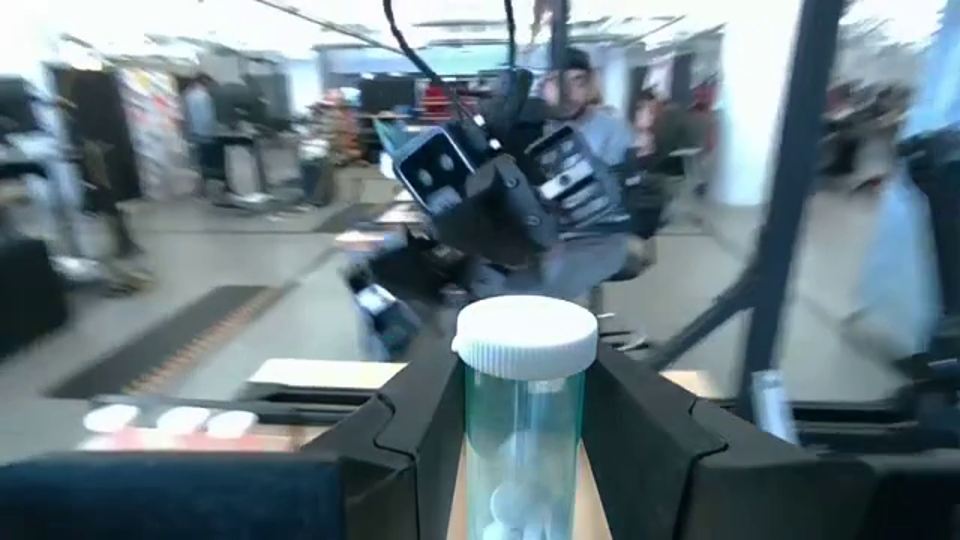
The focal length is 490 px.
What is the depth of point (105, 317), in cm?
315.6
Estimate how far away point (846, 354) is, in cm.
253.8
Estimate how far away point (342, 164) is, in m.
5.852
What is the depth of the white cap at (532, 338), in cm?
9.4
